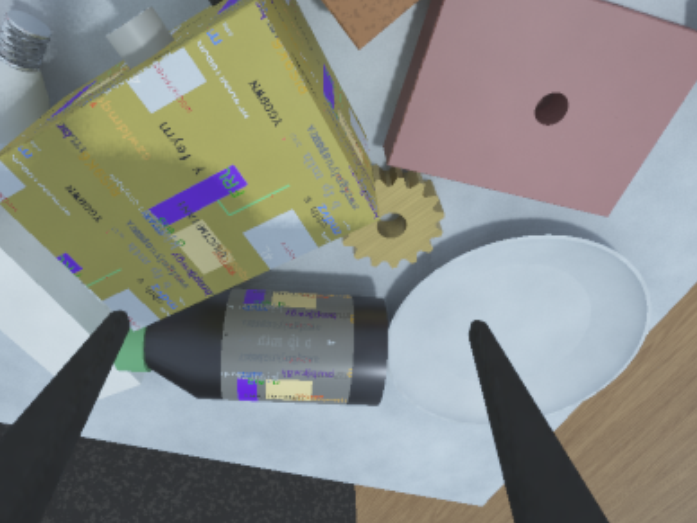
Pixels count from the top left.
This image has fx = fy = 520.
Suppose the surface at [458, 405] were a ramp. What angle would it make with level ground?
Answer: 28°
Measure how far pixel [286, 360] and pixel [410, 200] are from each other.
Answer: 0.09 m
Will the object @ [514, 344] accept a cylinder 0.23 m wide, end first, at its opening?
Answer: no
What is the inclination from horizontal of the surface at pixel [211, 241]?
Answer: 0°
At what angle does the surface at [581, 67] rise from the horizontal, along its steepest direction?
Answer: 0°
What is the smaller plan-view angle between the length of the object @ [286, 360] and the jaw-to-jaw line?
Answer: 4°
